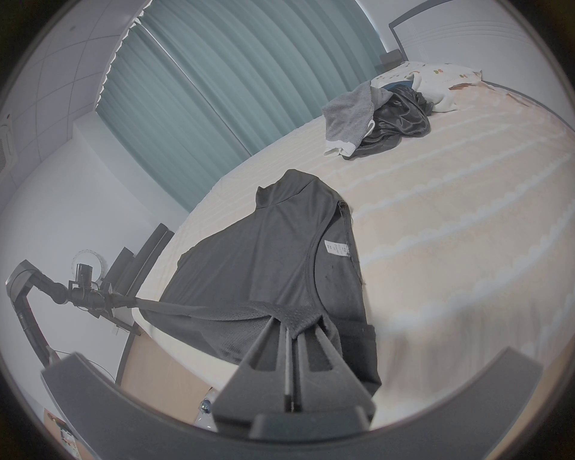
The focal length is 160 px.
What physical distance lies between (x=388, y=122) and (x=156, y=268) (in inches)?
47.93

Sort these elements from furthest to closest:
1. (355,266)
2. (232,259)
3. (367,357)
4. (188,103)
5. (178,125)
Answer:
1. (178,125)
2. (188,103)
3. (232,259)
4. (355,266)
5. (367,357)

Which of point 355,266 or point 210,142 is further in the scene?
point 210,142

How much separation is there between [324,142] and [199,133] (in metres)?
1.647

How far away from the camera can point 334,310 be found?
0.151 meters

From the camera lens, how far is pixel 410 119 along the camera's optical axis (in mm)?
254

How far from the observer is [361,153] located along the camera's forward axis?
12.48 inches

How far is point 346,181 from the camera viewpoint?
0.295 meters

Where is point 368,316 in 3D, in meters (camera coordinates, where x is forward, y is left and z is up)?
(0.130, -0.079, -0.085)

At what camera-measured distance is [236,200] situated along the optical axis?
61.3cm

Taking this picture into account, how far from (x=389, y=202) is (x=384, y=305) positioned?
5.82 inches

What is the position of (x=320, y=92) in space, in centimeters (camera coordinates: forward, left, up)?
(107.6, -28.7, 120.9)

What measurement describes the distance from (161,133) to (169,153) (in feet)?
0.956

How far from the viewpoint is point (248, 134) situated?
1439mm

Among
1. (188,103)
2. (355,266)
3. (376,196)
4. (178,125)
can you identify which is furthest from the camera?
(178,125)

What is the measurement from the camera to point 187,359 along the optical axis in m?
0.204

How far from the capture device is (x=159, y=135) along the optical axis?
4.698 ft

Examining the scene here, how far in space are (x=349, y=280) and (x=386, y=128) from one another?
0.363 meters

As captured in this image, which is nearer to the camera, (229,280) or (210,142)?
(229,280)

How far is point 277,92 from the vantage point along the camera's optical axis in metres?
1.116

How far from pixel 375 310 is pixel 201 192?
97.43 inches

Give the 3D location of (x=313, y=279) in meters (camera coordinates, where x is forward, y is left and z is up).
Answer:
(0.193, -0.033, -0.063)

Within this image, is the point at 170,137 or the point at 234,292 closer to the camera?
the point at 234,292
